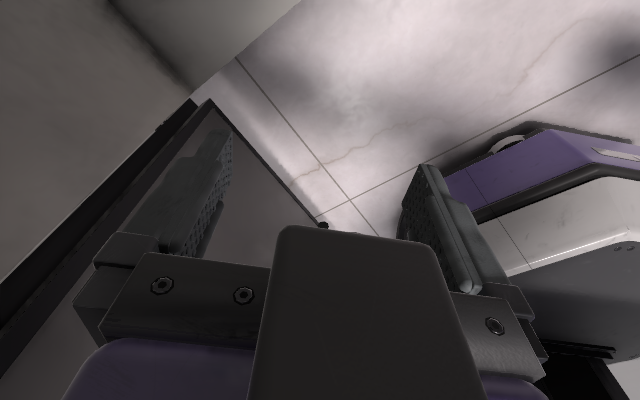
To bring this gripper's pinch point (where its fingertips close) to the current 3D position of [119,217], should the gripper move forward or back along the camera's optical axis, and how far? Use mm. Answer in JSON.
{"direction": "forward", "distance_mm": 79}

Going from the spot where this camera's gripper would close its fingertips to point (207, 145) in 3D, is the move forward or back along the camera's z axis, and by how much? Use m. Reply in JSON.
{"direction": "back", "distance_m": 0.028}

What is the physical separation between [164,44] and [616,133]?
0.764 meters

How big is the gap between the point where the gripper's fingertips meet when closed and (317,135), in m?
0.418

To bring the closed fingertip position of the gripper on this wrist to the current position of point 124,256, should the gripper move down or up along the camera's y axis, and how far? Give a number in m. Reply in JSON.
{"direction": "down", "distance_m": 0.031}

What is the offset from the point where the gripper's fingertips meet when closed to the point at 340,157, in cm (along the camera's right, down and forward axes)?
(3.9, -6.9, 43.3)

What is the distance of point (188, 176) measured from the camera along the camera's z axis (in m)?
0.110

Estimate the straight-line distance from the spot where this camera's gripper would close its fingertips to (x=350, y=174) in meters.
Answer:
0.464

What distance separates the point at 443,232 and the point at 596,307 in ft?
1.773

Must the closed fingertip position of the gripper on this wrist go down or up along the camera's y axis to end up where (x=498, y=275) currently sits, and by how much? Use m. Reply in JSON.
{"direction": "down", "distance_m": 0.041}

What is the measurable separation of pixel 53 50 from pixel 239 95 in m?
0.279

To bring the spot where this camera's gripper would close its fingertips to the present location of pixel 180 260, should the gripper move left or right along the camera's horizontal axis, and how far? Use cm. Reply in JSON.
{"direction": "left", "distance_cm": 3.5}

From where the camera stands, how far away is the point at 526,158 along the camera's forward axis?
1.540ft

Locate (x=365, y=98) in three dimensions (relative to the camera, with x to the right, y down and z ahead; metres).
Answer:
(0.079, -0.176, 0.515)

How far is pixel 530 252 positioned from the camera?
16.05 inches

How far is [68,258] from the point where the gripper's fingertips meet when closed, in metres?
0.185

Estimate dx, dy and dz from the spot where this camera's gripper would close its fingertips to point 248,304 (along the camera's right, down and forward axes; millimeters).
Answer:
(-18, 39, -92)

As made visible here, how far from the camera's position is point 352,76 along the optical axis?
0.493m

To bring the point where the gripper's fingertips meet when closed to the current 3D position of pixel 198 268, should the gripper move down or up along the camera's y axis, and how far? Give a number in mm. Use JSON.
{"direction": "down", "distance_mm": 32}

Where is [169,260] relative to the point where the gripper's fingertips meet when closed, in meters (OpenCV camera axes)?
(-0.038, 0.030, -0.087)
